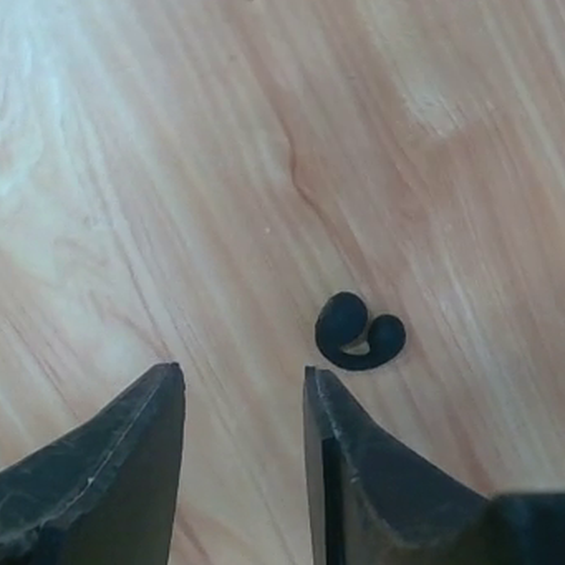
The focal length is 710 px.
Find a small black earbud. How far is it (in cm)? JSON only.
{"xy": [347, 327], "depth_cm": 21.7}
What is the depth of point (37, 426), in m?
0.225
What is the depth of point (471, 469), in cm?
22.9
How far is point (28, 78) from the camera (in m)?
0.212
